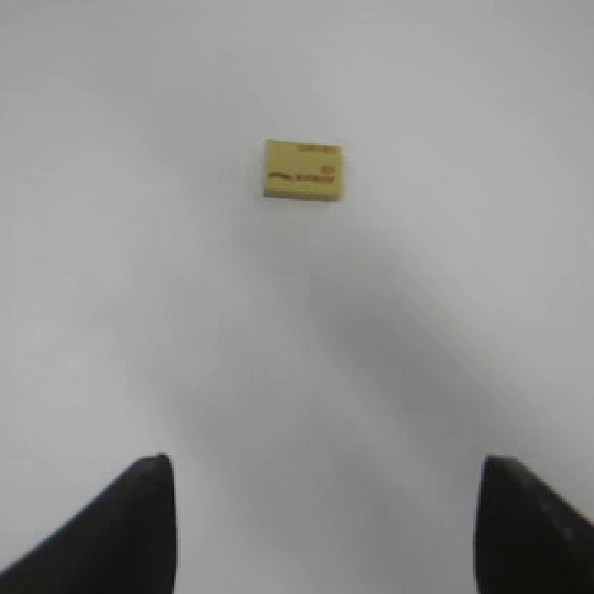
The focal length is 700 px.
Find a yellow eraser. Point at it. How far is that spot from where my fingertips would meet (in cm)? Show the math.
Where the fingertips would meet: pixel (325, 527), depth ≈ 12.0 cm
Yellow eraser: pixel (302, 171), depth ≈ 28.9 cm
Ahead = object depth - fingertip depth = 28.9 - 12.0 = 16.9 cm
Right of the fingertips ≈ -0.6 cm
Down from the fingertips ≈ -9.6 cm
Straight-line distance = √(ahead² + right² + down²) = √(16.9² + (-0.6)² + (-9.6)²) = 19.4 cm
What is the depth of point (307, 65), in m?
0.303
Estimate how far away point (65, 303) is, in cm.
28.8
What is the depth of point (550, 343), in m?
0.303
